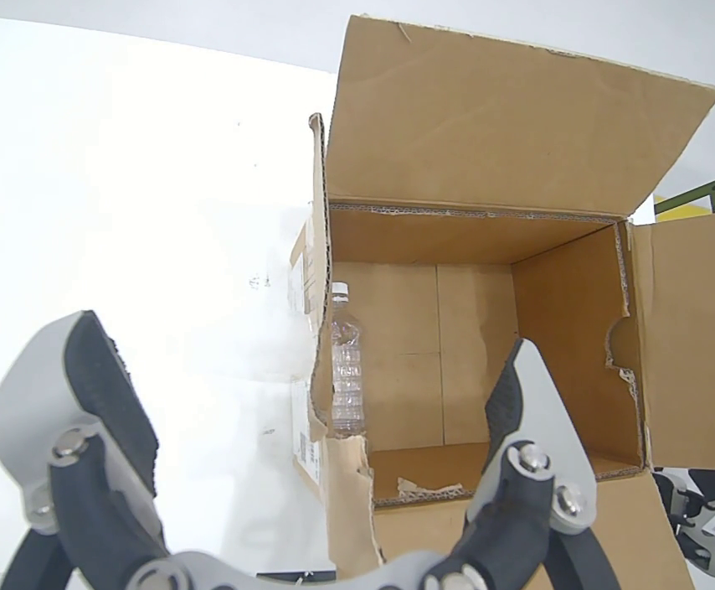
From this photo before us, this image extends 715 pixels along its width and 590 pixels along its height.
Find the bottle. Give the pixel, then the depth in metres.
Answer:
[346,370], 0.412 metres

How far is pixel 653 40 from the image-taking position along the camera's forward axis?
1.758 meters

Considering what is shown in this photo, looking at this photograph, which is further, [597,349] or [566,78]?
[597,349]

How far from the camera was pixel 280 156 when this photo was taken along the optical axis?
0.483 m

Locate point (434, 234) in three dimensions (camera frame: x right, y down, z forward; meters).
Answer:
(0.074, -0.058, 0.403)

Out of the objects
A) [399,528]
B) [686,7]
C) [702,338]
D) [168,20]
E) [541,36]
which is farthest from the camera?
[686,7]

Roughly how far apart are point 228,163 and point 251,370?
24.0 cm

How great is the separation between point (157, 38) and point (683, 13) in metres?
2.240

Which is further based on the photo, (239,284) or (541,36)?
(541,36)

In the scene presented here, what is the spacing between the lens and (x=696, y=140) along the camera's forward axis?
1.718 metres

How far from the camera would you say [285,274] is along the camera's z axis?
0.460 meters

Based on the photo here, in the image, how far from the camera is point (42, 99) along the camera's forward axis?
0.407m

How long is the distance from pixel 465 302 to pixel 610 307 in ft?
0.510

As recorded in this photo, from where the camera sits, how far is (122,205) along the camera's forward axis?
416 mm

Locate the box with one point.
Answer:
(479, 127)

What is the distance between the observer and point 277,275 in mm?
456

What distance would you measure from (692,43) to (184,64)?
233.8 cm

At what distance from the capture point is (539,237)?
433mm

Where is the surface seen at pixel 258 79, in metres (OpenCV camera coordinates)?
(-0.121, -0.264, 0.490)
